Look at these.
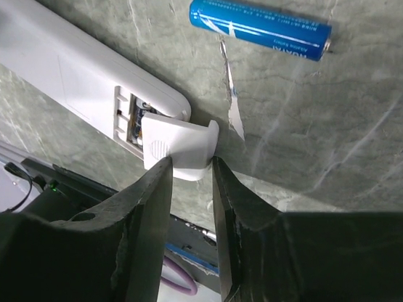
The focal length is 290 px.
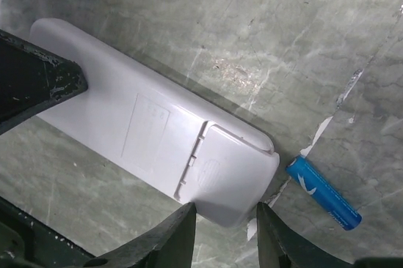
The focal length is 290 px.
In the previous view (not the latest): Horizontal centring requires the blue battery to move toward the left.
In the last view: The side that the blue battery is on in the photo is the right.
